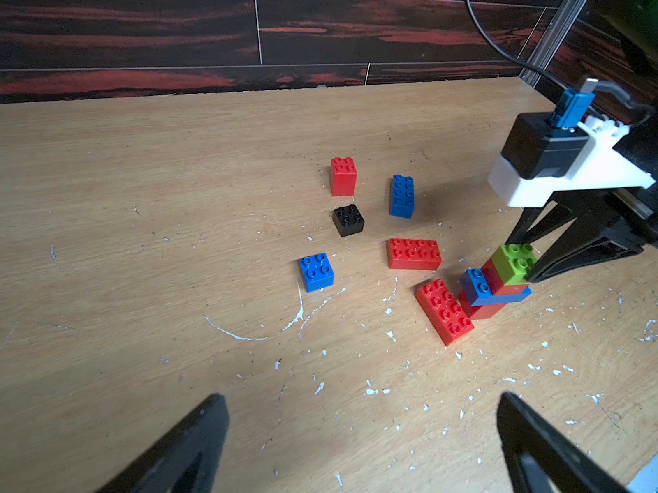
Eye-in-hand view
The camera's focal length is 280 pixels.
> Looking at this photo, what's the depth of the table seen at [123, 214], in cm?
35.7
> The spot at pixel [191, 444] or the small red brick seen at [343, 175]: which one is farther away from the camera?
small red brick seen at [343, 175]
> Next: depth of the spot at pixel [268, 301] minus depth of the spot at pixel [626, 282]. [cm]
-5.5
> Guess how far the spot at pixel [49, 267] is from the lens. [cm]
31.2
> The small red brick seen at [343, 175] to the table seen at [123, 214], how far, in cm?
27.2
